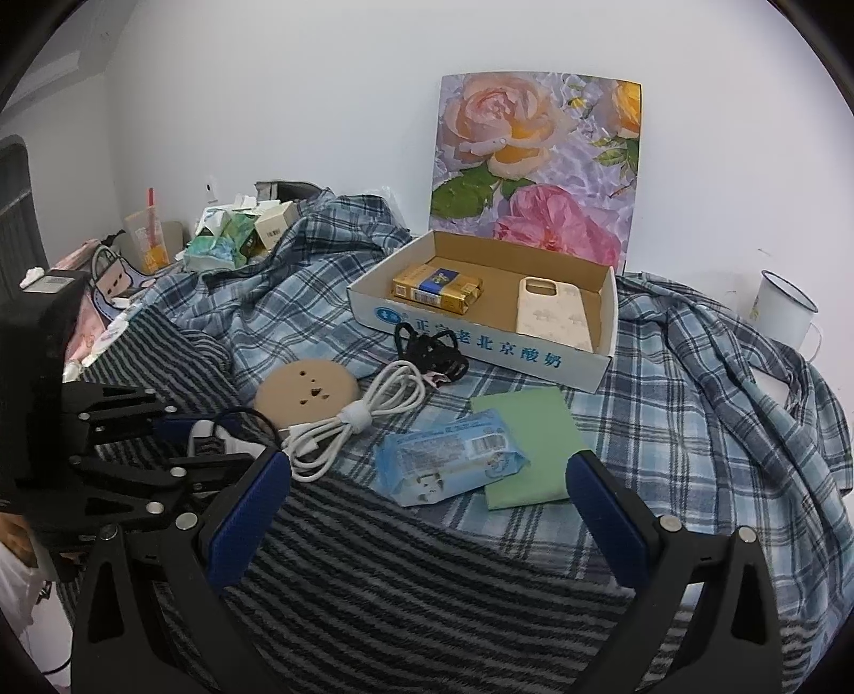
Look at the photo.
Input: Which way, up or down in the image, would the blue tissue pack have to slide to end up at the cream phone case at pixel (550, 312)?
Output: up
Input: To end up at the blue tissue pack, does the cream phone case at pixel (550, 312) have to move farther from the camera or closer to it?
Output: closer
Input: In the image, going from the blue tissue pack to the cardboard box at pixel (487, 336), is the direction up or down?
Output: up
